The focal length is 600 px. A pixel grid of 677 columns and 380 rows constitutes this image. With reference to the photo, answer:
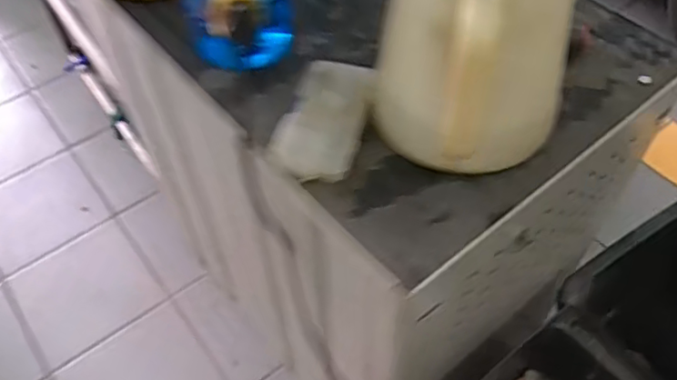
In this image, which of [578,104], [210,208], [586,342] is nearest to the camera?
[578,104]

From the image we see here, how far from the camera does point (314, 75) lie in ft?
2.06

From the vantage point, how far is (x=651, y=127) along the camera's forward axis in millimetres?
707

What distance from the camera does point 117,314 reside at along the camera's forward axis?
5.001 ft

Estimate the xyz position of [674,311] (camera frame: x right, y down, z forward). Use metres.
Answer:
(0.744, 0.269, 1.334)

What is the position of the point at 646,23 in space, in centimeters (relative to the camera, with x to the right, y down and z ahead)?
(98.8, -53.6, 193.5)

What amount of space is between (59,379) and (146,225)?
439 millimetres

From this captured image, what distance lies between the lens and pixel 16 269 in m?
1.49

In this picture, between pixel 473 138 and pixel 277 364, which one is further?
pixel 277 364

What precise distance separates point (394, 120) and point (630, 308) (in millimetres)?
1078

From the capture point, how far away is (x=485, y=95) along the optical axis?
0.47m

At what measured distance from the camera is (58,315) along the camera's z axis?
1465mm

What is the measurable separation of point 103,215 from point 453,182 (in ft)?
4.08

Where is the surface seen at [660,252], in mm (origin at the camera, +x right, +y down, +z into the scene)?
(722, 140, 1353)

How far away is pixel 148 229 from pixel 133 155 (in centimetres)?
20.2

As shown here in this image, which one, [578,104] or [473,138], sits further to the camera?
[578,104]

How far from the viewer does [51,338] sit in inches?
56.81

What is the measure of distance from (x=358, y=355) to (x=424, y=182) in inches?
9.43

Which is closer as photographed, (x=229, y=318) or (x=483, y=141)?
(x=483, y=141)

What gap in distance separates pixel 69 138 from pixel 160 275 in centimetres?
56.0

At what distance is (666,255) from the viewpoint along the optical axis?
1.34 metres

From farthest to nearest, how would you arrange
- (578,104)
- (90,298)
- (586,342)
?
(90,298)
(586,342)
(578,104)

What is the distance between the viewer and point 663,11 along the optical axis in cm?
190.2
